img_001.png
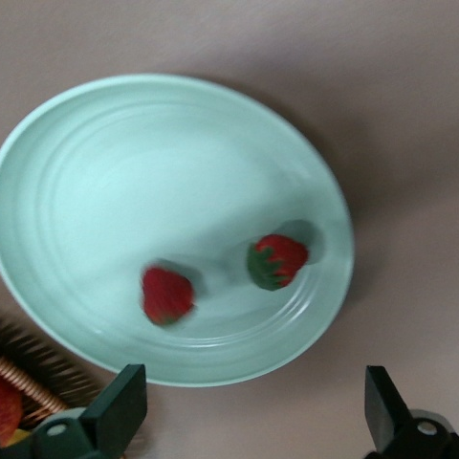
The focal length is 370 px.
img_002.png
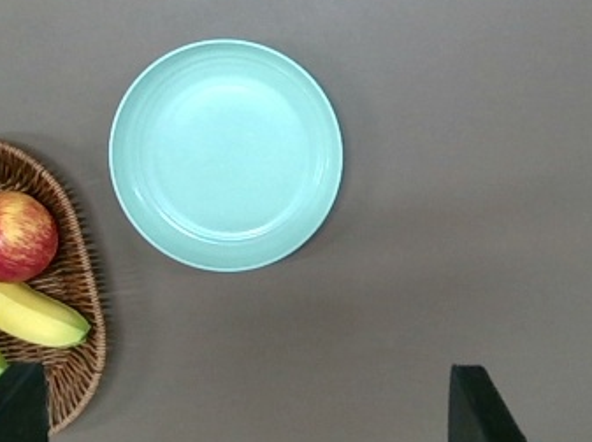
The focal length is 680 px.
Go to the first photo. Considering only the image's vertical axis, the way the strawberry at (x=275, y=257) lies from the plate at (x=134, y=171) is down.
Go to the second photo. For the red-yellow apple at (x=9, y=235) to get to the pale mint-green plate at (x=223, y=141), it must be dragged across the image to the right.
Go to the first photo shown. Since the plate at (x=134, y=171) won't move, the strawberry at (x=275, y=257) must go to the left in the image to meet it.
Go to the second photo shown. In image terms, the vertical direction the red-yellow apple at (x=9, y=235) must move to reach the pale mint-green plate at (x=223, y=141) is up.
